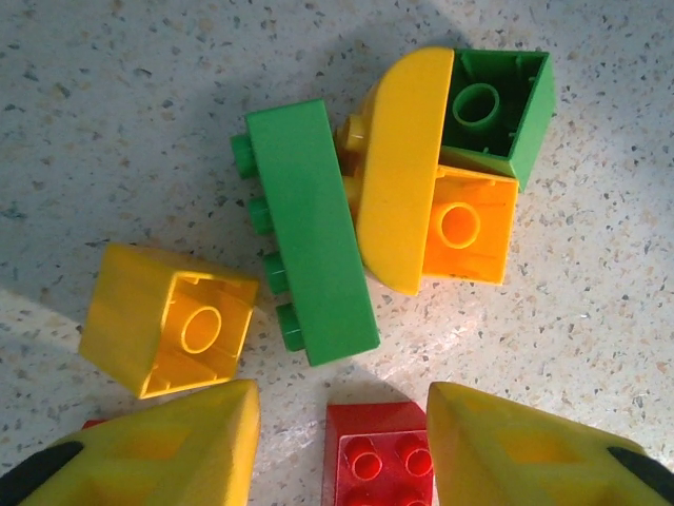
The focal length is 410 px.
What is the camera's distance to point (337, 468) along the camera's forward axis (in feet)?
0.393

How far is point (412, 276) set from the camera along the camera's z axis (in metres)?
0.106

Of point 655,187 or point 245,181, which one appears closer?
point 245,181

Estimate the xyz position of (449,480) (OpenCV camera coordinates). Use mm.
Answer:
(21, 42, 75)

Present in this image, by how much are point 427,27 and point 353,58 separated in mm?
27

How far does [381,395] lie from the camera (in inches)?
5.53

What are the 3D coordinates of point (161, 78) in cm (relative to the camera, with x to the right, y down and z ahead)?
(-5.1, -5.1, 11.9)

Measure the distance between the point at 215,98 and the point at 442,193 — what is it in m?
0.073

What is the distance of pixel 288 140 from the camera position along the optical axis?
0.316ft

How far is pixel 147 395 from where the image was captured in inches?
3.85

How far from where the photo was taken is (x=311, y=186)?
0.098 m

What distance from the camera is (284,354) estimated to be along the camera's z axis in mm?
133

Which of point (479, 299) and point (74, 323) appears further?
point (479, 299)

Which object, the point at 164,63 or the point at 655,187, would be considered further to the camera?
the point at 655,187

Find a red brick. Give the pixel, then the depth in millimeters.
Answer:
[379, 464], 116 millimeters

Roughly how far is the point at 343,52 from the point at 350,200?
5.5 cm

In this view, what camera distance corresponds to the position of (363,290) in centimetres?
10.2

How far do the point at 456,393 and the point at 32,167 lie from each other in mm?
125
